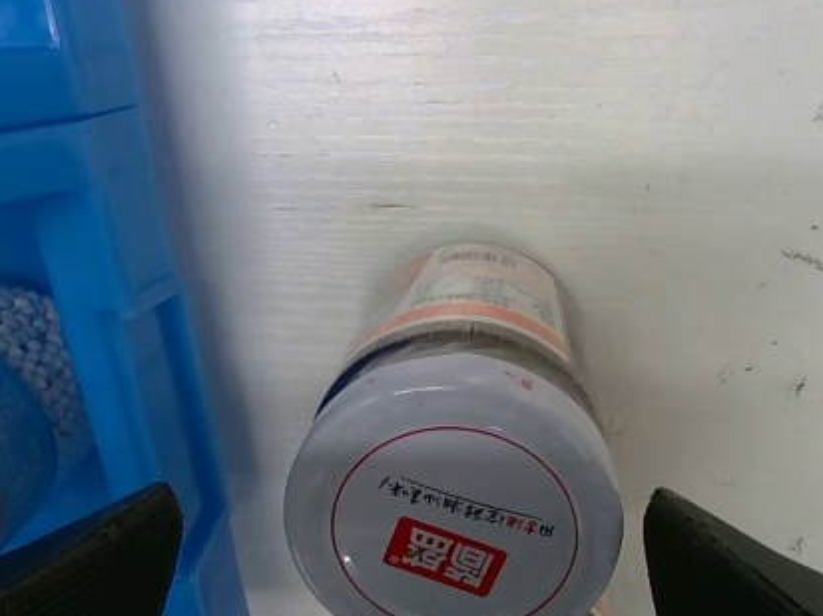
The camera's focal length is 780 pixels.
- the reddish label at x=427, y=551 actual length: 0.8 inches
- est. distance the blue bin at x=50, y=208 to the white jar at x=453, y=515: 4.0 inches
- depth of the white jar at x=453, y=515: 5.4 inches
